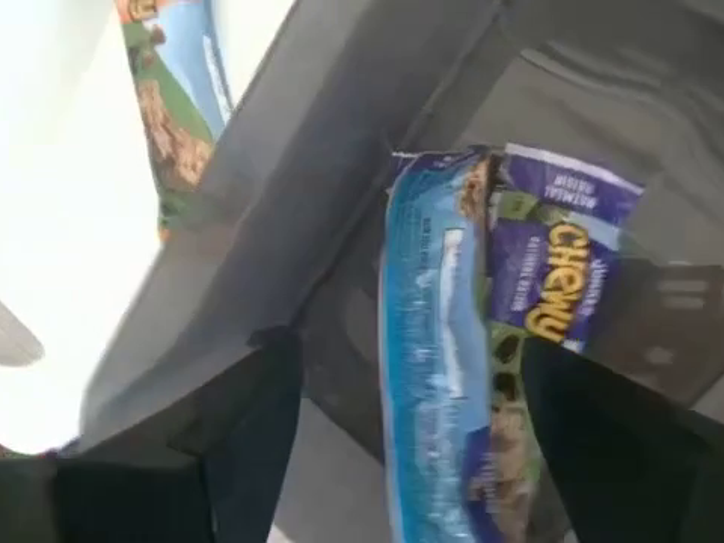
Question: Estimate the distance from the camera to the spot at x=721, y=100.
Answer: Judging by eye, the spot at x=721, y=100 is 5.3 inches from the camera.

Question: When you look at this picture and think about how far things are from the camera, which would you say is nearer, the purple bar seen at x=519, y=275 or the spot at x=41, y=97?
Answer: Looking at the purple bar seen at x=519, y=275 and the spot at x=41, y=97, what sits nearer the lens is the purple bar seen at x=519, y=275.

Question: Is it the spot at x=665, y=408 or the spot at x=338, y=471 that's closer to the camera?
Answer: The nearer to the camera, of the spot at x=665, y=408 and the spot at x=338, y=471, is the spot at x=665, y=408.

